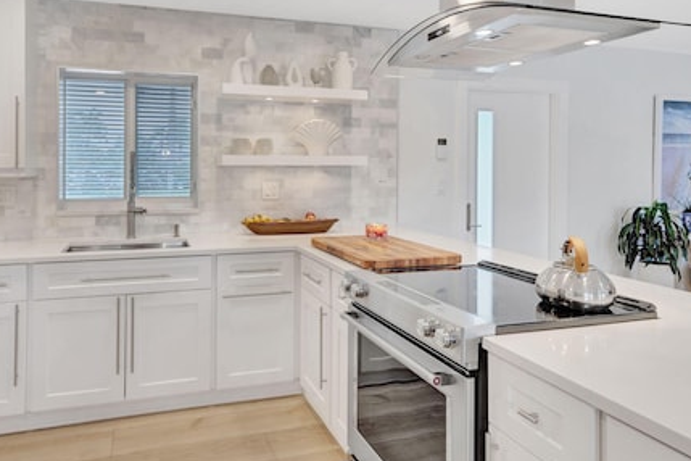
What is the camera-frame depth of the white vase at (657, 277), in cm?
403.5
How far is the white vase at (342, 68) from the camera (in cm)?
331.1
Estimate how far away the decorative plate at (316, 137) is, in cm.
338.1
